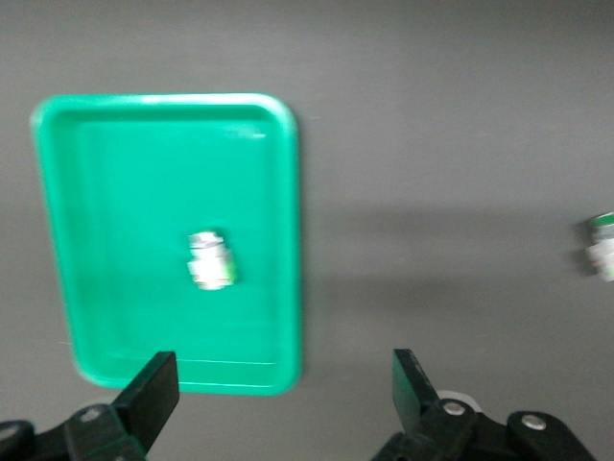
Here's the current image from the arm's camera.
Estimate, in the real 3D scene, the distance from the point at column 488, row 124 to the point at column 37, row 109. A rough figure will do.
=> roughly 47 cm
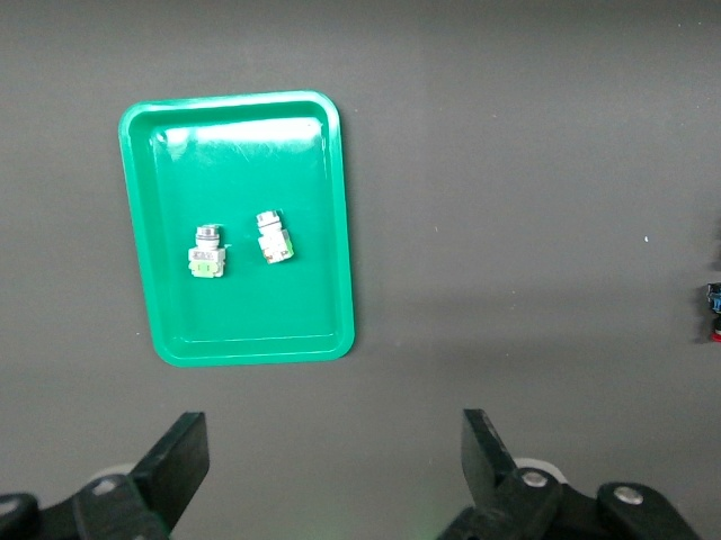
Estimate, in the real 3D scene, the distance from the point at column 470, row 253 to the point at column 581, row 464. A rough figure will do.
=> roughly 35 cm
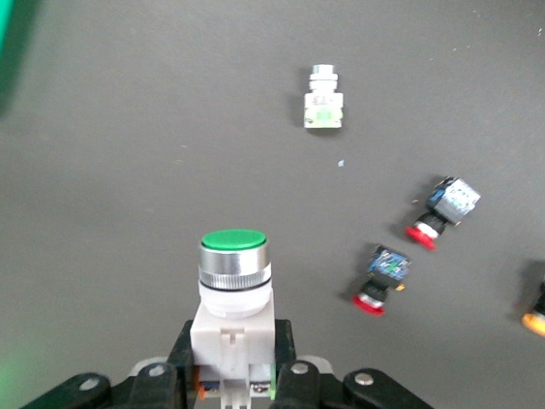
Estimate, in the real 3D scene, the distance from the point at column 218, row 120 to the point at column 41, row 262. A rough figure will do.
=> roughly 29 cm
